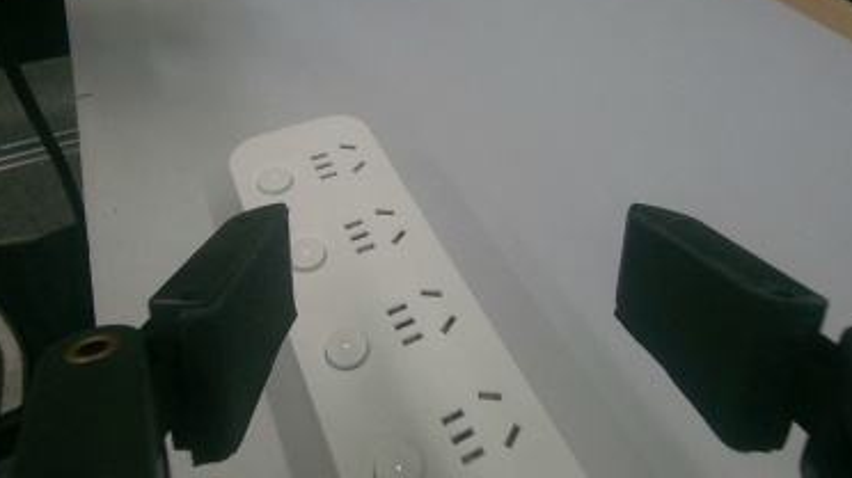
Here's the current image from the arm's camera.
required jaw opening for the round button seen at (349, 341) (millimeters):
14
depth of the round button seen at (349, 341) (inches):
7
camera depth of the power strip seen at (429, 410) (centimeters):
16
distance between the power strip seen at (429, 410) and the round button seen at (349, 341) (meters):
0.04
